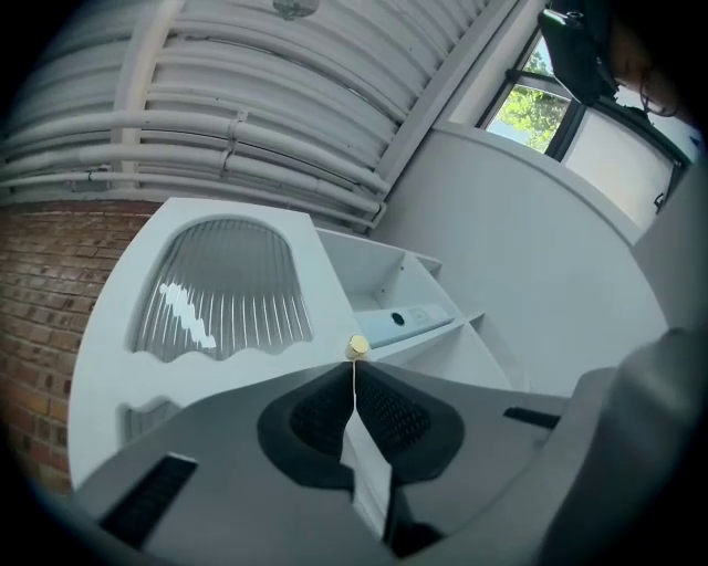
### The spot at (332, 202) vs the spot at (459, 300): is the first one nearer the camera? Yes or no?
No

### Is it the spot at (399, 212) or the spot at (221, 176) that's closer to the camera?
The spot at (221, 176)

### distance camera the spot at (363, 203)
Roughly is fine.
Approximately 1.08 m

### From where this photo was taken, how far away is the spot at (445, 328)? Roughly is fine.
Approximately 0.36 m

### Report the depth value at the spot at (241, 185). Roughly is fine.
Approximately 0.75 m

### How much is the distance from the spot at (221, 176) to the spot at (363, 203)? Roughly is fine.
Approximately 0.87 m

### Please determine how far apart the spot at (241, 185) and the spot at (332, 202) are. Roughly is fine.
Approximately 0.57 m

